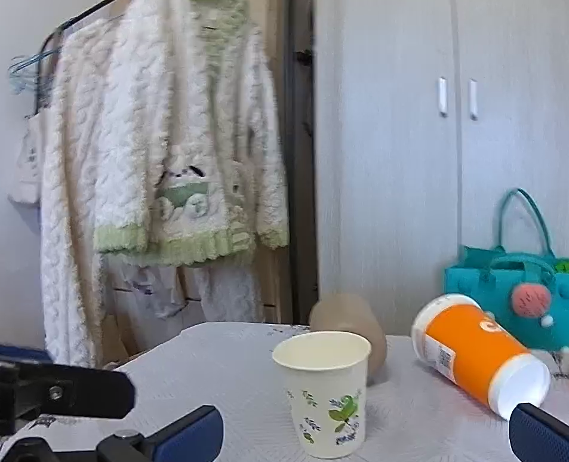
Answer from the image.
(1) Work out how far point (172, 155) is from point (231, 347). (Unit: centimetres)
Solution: 45.9
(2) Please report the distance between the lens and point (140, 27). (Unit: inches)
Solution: 31.0
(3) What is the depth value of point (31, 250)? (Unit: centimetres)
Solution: 141.4
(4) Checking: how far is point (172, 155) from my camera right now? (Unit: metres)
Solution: 0.857
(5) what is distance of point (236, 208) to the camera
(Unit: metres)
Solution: 0.960
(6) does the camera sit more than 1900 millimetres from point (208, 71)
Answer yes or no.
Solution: no
